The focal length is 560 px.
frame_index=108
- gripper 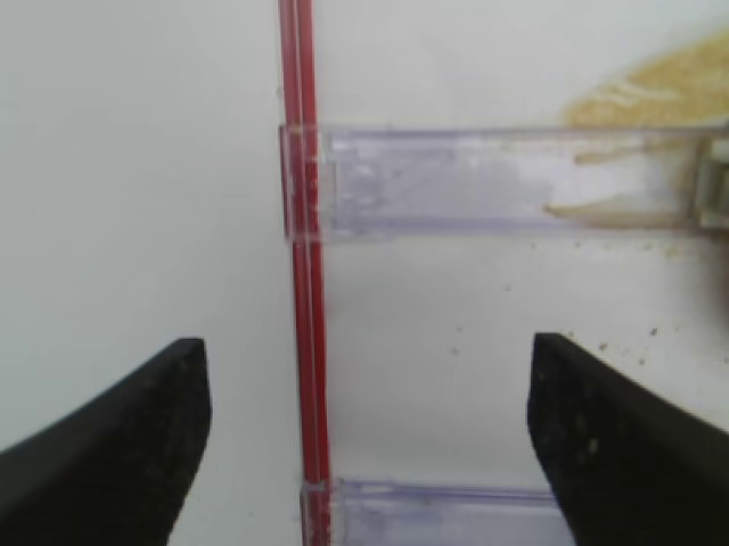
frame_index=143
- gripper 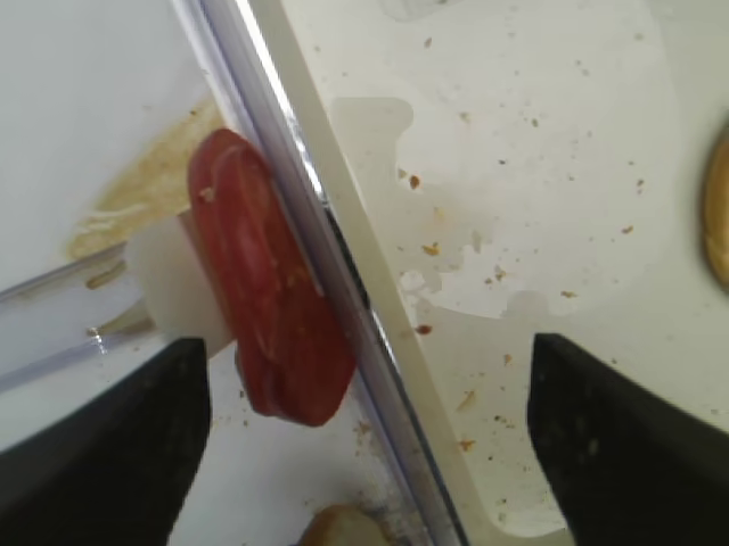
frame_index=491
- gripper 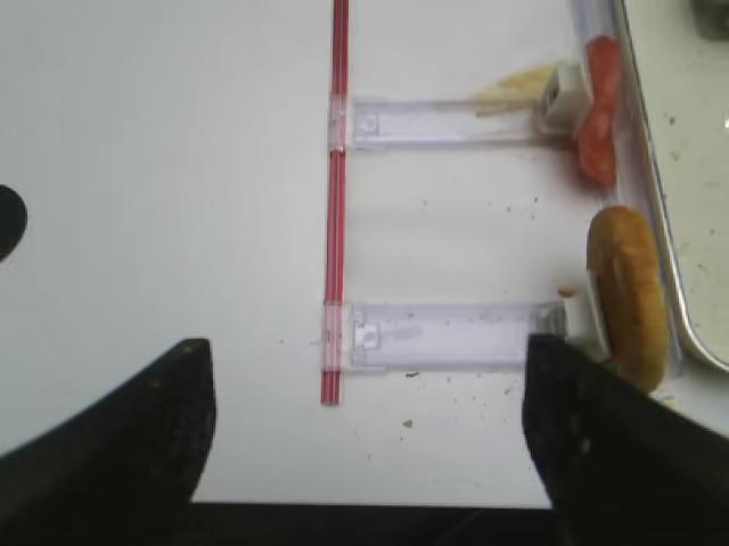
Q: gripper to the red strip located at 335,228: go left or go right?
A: left
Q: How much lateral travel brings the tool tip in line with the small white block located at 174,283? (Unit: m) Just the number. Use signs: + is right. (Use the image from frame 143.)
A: -0.051
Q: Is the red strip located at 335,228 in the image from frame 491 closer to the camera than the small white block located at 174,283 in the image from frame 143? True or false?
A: False.
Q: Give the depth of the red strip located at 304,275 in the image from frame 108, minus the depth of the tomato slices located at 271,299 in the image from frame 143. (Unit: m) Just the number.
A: 0.057
